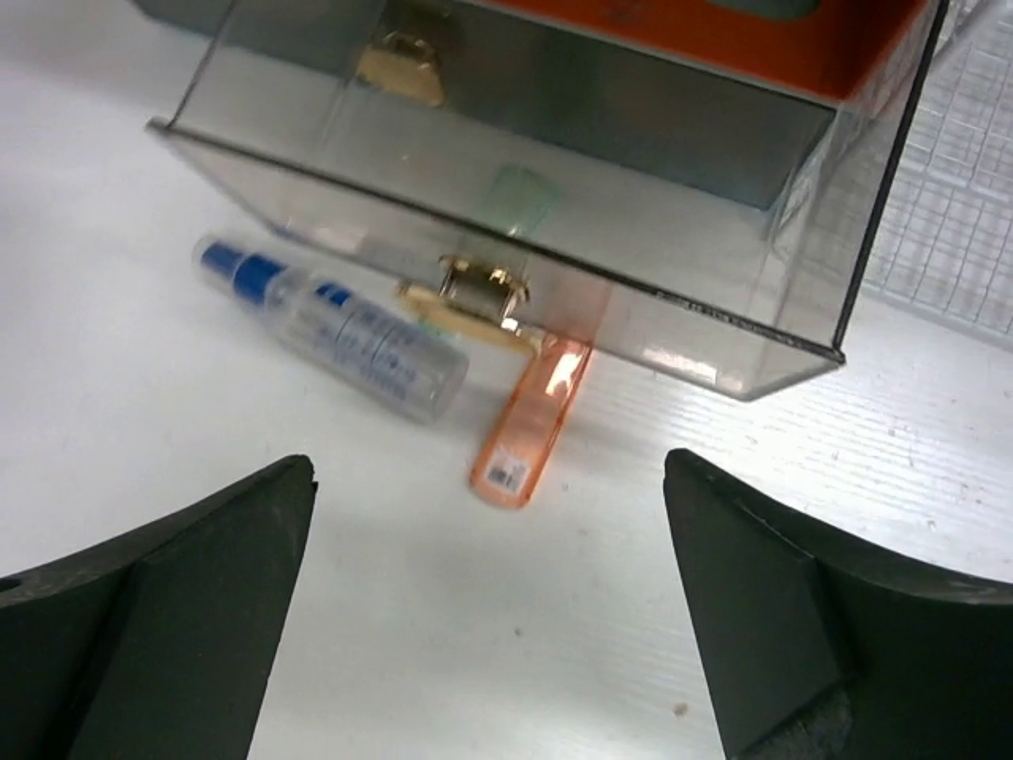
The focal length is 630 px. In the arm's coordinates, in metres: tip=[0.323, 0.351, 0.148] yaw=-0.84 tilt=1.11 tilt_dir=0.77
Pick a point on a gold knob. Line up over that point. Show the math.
Gold knob: pixel (475, 293)
Where the gripper would land: (522, 493)
Gap right in the image ~ -0.002 m
Gap up in the image ~ 0.041 m
Image right, in the arm's axes = (cos(yaw), sin(yaw)) = (cos(-0.84), sin(-0.84)) = (0.667, -0.745)
Image up, in the arm's axes = (-sin(yaw), cos(yaw)) = (0.745, 0.667)
Move = gap right * image right + gap up * image up = -0.002 * (0.667, -0.745) + 0.041 * (0.745, 0.667) = (0.029, 0.029) m
Target = tip + move = (0.323, 0.351) + (0.029, 0.029) = (0.352, 0.380) m
Distance to move = sqrt(0.029**2 + 0.029**2) = 0.041 m
Lined up already (within 0.02 m)? 0.041 >= 0.02, so no
